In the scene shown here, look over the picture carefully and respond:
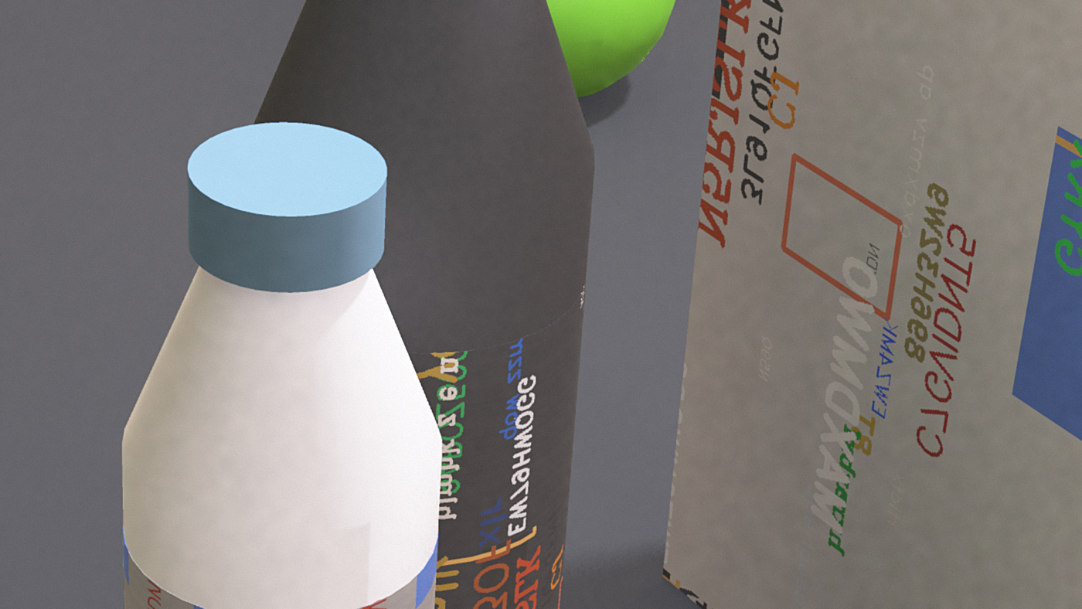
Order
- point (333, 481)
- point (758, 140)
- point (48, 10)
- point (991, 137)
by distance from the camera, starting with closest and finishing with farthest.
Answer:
point (333, 481) < point (991, 137) < point (758, 140) < point (48, 10)

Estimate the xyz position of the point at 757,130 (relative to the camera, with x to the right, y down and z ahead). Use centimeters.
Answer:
(4.2, -3.4, 55.0)

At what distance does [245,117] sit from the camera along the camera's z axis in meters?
0.796

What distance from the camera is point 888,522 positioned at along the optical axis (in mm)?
549

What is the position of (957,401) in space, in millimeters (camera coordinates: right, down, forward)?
(77, 18, 522)

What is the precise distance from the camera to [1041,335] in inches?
19.65

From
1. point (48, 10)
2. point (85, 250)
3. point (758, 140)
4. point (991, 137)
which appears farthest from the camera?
point (48, 10)

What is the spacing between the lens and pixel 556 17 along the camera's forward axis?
0.771 metres

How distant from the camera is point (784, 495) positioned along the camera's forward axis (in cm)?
57.4

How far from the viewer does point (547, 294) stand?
0.482 m

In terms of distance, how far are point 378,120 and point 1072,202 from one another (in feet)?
0.394

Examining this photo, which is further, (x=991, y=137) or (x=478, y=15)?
(x=991, y=137)

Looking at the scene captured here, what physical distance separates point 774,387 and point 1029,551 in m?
0.072

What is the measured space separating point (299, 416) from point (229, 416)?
1.1 cm

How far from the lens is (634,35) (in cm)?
78.6

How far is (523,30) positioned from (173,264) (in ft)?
0.905

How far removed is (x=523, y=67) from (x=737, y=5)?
0.091m

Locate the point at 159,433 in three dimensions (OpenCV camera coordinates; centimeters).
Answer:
(-5.9, 2.0, 43.7)

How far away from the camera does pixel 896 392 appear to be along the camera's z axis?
53.6 centimetres

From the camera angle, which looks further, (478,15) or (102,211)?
(102,211)

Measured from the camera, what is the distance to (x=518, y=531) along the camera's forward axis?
1.653ft

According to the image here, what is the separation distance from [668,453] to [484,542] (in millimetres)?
167
